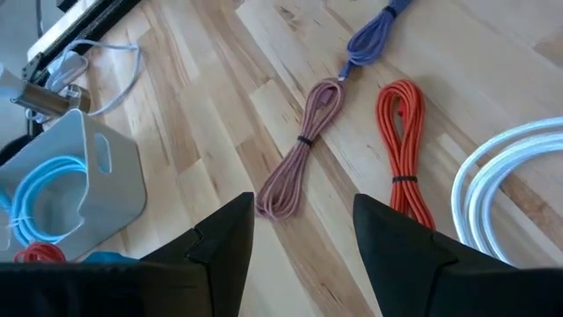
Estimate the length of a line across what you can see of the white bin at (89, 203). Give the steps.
Physical span: about 16.7 cm
Edge pixels: (34, 220), (131, 140)
Apparent span = sqrt((131 - 34)^2 + (220 - 140)^2) = 126 px
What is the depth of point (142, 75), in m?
0.45
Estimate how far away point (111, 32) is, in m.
0.53
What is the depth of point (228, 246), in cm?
7.0
